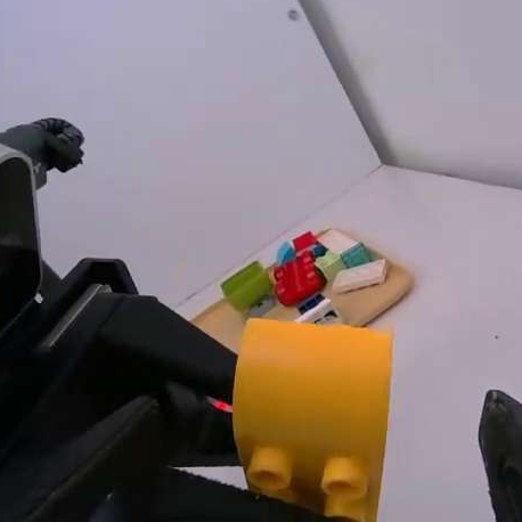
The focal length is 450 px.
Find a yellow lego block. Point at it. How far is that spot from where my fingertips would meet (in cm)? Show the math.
Where the fingertips would meet: at (319, 417), depth ≈ 9.5 cm
Yellow lego block: at (312, 384), depth ≈ 9.0 cm
Ahead = object depth − fingertip depth = 9.0 − 9.5 = -0.5 cm
Right of the fingertips ≈ -0.1 cm
Down from the fingertips ≈ -0.8 cm
Total distance = √(ahead² + right² + down²) = √((-0.5)² + (-0.1)² + (-0.8)²) = 0.9 cm
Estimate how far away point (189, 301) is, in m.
0.771
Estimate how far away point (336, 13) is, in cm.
71.8
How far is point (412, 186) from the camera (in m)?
0.704
